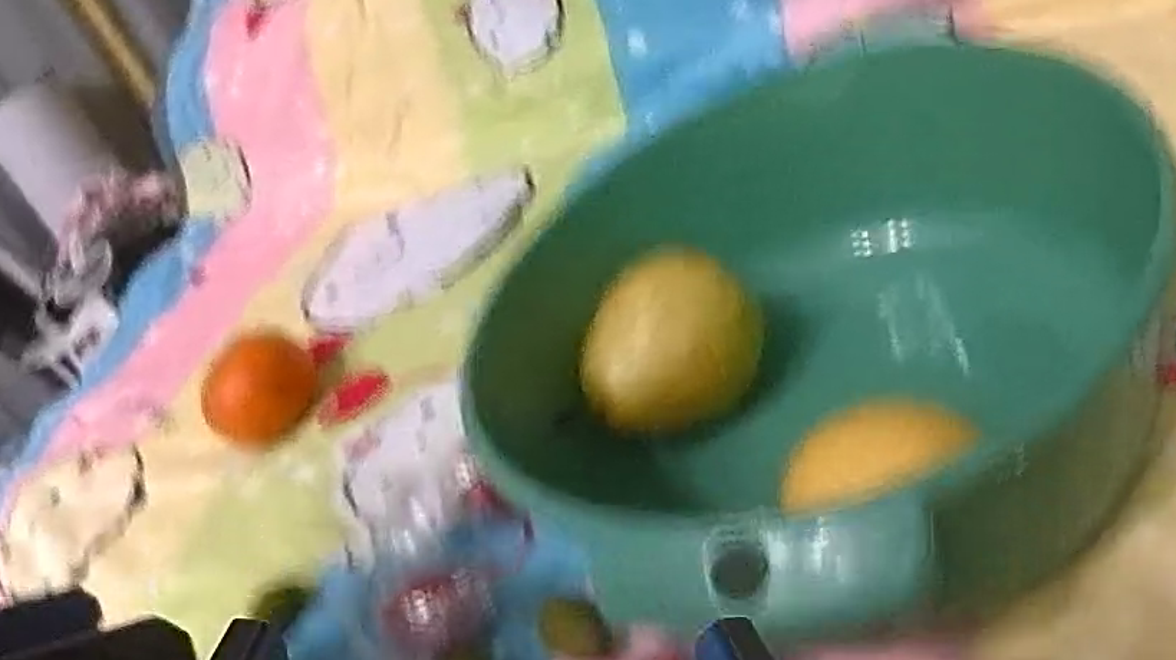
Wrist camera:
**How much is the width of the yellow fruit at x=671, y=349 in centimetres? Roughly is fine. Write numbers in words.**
Six centimetres

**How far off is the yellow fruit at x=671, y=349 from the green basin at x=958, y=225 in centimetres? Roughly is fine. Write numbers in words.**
Twelve centimetres

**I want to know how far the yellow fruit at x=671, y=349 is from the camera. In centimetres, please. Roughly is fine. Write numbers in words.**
Twenty-seven centimetres

